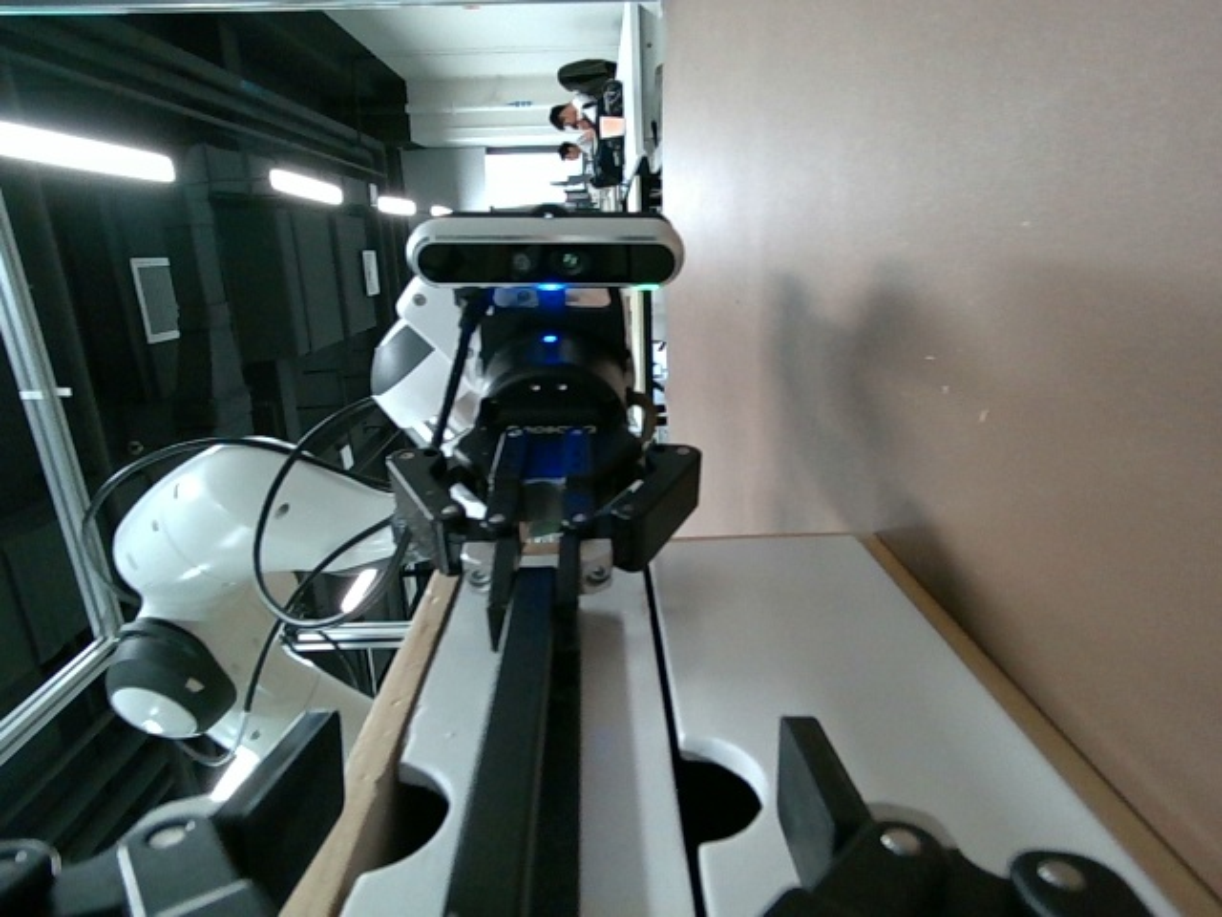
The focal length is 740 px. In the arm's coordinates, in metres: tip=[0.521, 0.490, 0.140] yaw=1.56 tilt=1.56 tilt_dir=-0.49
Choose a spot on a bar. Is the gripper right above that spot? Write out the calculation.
Bar: at (526, 709)
Going straight down, the gripper lands at: (567, 730)
Error right in the image ≈ -0.006 m
Error up in the image ≈ -0.013 m (measured parallel to the ground, though from here the point appears above the landing spot)
Image right, in the arm's axes = (cos(yaw), sin(yaw)) = (cos(1.56), sin(1.56)) = (0.011, 1.000)
Image up, in the arm's axes = (-sin(yaw), cos(yaw)) = (-1.000, 0.011)
Move = error right · image right + error up · image up = -0.006 · (0.011, 1.000) + (-0.013) · (-1.000, 0.011) = (0.013, -0.006) m
Target = tip + move = (0.521, 0.490) + (0.013, -0.006) = (0.534, 0.484) m
Length of the move = √(0.013² + (-0.006)²) = 0.014 m
Lined up (within 0.02 m)? 0.014 < 0.02, so yes
